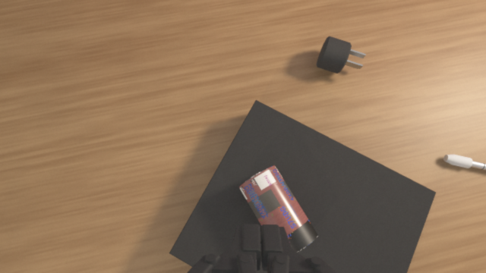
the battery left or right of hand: right
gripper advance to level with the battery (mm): 54
